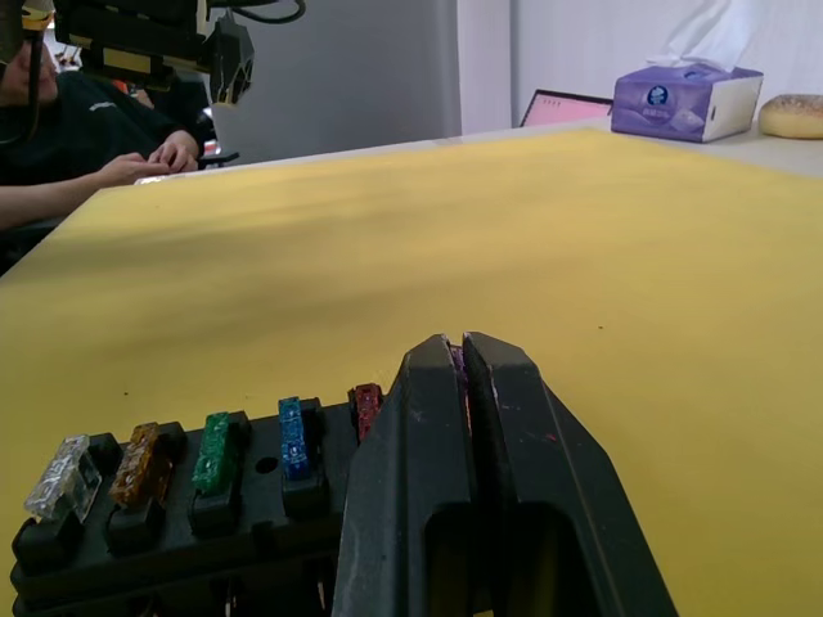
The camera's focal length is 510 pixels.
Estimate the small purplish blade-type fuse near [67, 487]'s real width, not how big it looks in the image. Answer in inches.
0.4 inches.
